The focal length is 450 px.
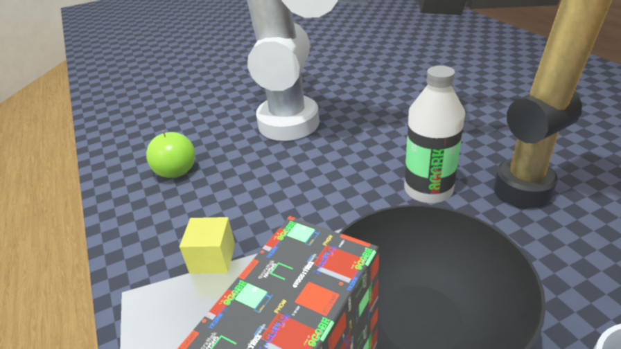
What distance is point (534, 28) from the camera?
39.00 inches

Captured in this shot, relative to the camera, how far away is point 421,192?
0.58 meters

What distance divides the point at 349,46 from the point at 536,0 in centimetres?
52.4

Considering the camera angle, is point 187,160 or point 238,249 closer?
point 238,249

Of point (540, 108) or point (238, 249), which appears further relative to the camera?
point (238, 249)

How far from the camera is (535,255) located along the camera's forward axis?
50.3 cm

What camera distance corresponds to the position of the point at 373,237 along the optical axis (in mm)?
489

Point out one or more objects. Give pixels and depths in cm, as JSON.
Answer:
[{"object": "bottle", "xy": [434, 138], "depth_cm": 52.5}, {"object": "block", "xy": [208, 245], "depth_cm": 49.2}, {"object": "bowl", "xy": [450, 281], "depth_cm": 47.5}]

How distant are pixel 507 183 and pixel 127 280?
475 millimetres

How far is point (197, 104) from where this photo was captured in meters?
0.86

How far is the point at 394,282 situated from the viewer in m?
0.48

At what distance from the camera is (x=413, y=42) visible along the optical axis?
1.01m

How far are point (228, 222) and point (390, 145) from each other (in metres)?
0.30

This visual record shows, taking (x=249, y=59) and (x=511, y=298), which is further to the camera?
(x=249, y=59)

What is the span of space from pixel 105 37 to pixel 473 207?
1071mm

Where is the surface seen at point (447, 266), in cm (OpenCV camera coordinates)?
(14.7, 10.0, 48.1)

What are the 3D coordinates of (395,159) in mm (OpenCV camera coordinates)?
(127, -22, 666)

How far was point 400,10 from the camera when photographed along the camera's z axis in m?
1.19
